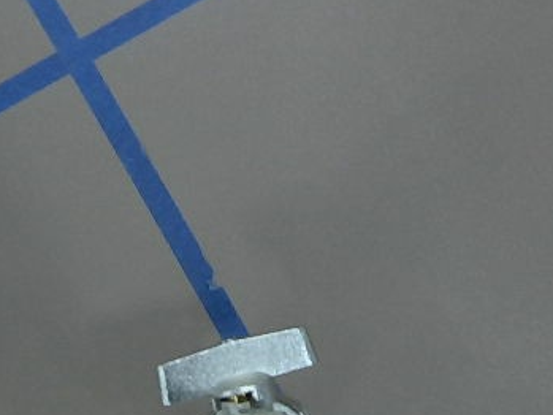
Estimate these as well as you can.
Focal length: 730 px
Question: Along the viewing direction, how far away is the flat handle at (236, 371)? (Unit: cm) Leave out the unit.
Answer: 23.0

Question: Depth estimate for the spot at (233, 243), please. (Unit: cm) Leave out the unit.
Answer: 27.9

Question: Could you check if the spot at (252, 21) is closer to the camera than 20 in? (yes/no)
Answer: Yes.

